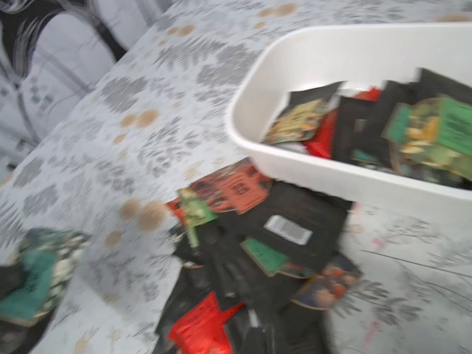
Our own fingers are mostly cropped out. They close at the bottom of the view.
finger alignment to the red tea bag at (x=319, y=145) - 5 centimeters to the right and 3 centimeters up
the green label at (x=459, y=117) left-right relation to gripper - right
TCP approach distance the red tea bag at (x=319, y=145) - 17 centimeters
the green label at (x=459, y=117) z distance from camera - 20 centimeters
